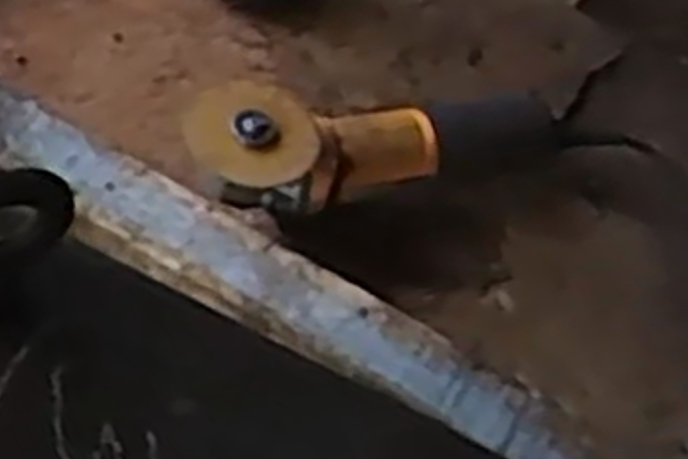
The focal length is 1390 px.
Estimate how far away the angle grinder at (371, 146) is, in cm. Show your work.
Edges: (182, 125), (559, 144)
Real size: about 27.6 cm
Size in pixels = sqrt((559 - 182)^2 + (144 - 125)^2) = 377 px
Depth = focal length * real size / size in pixels = 1390 * 27.6 / 377 = 101.8 cm
